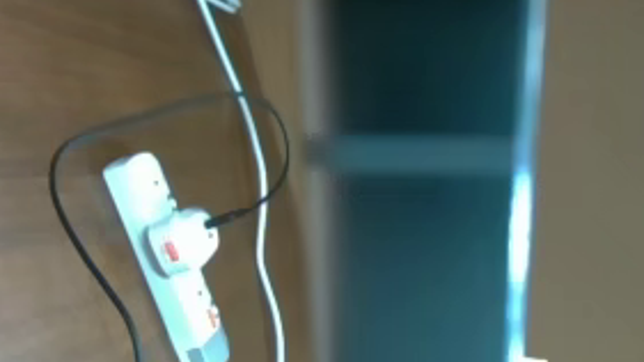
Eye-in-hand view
Q1. Given 67 inches, is the spot at pixel [583, 360] nearer the camera than that?
A1. yep

Q2. Depth to the spot at pixel [33, 191], please.
A2. 22.5 inches

Q3. camera to the spot at pixel [635, 216] distance pls
A3. 36.0 inches

Q4. Is the spot at pixel [266, 60] more distant from the camera than 20 inches?
A4. yep

Q5. Depth of the spot at pixel [564, 60] from the viewer?
A5. 36.8 inches

Q6. Camera distance of the spot at pixel [601, 166]?
A6. 36.4 inches

